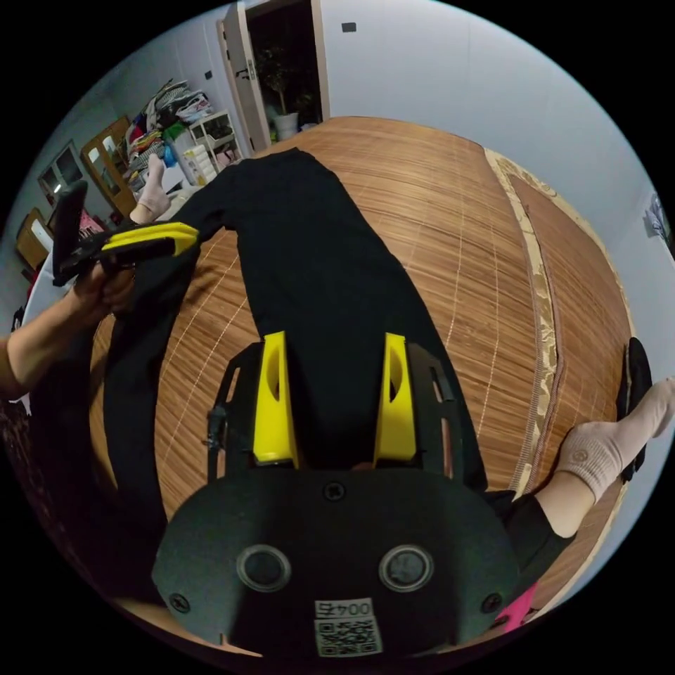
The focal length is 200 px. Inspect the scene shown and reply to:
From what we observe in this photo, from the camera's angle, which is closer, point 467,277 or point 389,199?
point 467,277

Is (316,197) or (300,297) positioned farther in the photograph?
(316,197)

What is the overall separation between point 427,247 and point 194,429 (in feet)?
2.100

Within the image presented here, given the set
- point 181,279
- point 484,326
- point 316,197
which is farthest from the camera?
point 316,197

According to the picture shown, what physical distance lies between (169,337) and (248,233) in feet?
1.098

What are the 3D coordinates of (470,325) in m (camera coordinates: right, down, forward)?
(0.254, -0.034, 0.334)

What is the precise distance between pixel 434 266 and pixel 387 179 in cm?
42.3

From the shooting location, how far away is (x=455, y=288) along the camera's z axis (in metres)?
0.364

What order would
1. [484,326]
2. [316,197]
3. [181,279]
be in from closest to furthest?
1. [484,326]
2. [181,279]
3. [316,197]

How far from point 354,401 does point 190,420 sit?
0.326 meters

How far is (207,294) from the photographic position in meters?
0.404

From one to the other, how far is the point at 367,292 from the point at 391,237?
18.0 centimetres

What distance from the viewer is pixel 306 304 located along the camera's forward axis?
36.6 cm

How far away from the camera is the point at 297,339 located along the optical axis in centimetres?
34.5

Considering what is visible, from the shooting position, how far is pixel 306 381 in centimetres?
31.8

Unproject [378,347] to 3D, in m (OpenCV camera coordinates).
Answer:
(0.066, 0.007, 0.330)

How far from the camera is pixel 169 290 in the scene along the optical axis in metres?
0.397

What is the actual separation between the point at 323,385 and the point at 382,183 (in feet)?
2.138

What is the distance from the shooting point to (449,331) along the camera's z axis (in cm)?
33.4

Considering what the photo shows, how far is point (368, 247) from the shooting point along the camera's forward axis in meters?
0.405

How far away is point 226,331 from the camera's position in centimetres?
36.6

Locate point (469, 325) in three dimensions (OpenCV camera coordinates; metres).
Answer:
(0.253, -0.035, 0.335)
